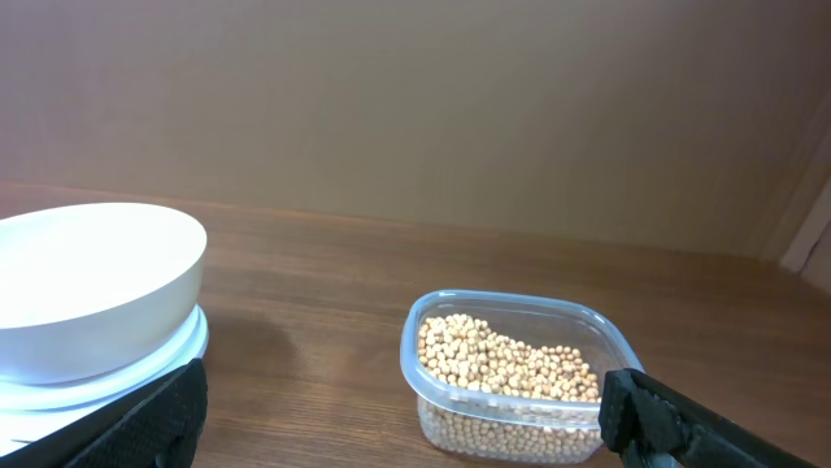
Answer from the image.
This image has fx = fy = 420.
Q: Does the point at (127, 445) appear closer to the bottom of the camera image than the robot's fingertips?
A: yes
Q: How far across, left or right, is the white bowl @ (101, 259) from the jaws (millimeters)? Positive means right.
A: -265
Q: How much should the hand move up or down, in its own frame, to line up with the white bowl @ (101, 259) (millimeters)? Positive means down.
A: 96
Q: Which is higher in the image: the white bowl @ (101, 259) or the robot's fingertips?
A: the white bowl @ (101, 259)
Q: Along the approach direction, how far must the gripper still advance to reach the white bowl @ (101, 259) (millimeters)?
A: 240
